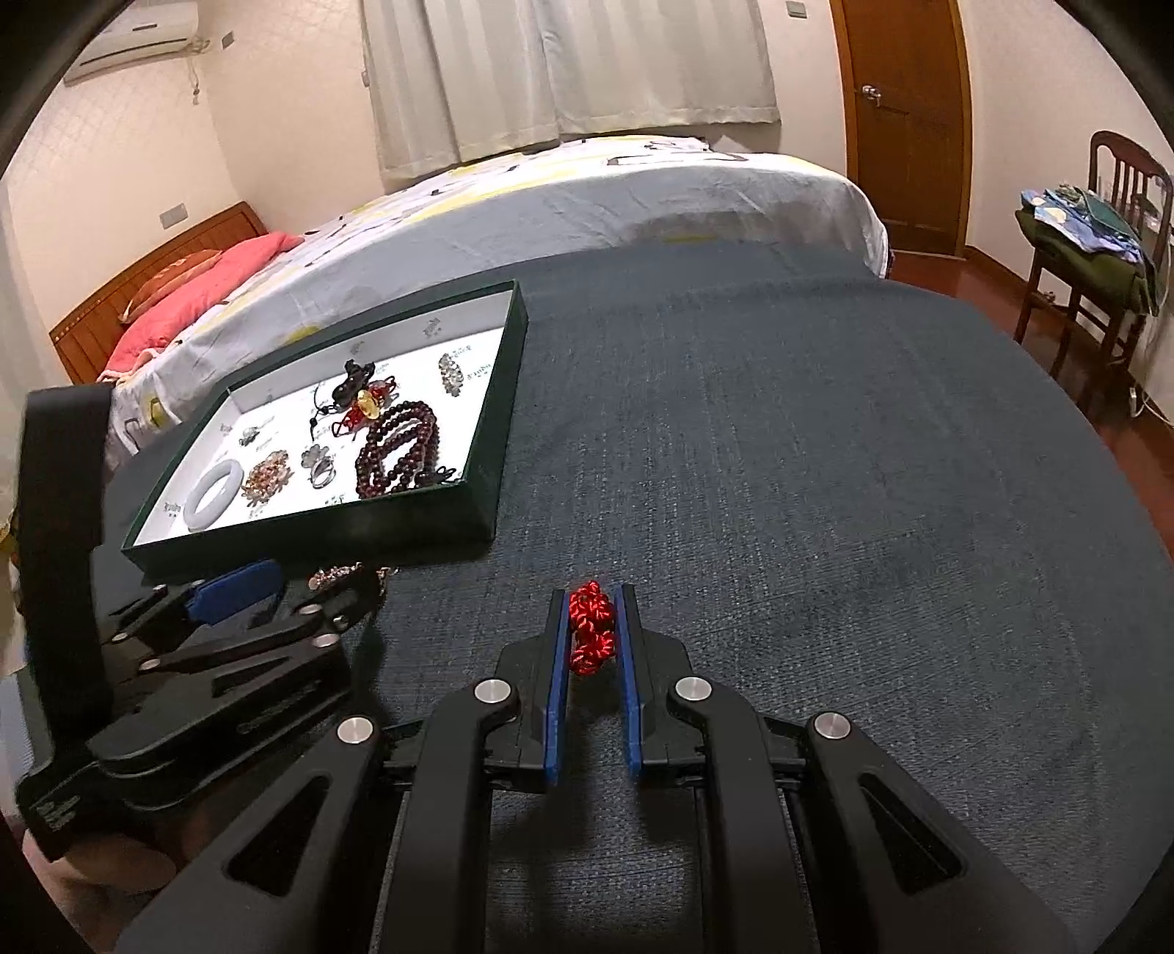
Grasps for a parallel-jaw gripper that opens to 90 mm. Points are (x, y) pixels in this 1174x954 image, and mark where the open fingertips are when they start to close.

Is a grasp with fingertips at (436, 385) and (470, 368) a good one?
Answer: Yes

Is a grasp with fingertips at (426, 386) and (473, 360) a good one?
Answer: Yes

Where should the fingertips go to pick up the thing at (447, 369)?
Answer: [[430, 387], [474, 364]]

